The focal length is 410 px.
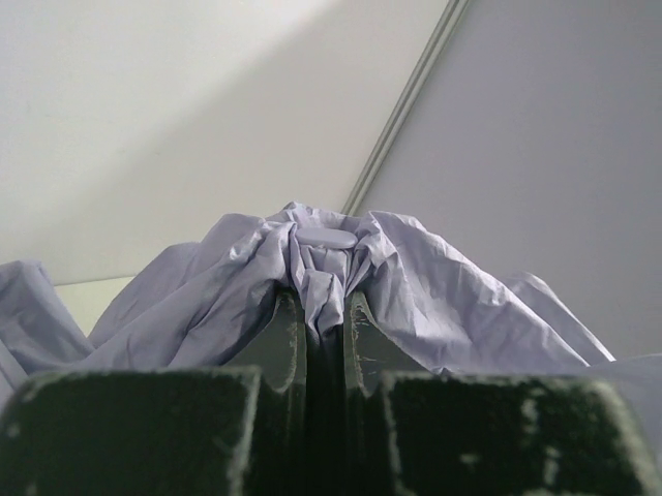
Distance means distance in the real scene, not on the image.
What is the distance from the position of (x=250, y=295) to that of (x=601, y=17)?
33.55 inches

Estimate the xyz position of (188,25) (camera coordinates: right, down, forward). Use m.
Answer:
(-0.182, -0.272, 0.506)

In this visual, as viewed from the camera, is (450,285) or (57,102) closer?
(450,285)

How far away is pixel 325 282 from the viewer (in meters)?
0.116

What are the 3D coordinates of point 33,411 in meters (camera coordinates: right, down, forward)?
(-0.025, 0.014, 0.033)

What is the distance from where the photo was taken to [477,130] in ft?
2.811

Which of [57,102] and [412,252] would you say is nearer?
[412,252]

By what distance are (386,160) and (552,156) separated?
1.214ft

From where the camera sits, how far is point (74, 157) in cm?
50.2

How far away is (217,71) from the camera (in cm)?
57.3

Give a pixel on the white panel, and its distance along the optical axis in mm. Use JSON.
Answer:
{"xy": [156, 104], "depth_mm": 537}

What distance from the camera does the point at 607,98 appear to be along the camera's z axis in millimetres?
703

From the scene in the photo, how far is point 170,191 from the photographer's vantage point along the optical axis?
0.638 metres

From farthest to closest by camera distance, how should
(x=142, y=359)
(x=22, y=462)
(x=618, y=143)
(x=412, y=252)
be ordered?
(x=618, y=143), (x=412, y=252), (x=142, y=359), (x=22, y=462)

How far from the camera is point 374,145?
981 millimetres

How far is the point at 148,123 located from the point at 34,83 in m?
0.134

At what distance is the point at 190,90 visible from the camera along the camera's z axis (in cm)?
56.0

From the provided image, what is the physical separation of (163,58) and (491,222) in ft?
2.218
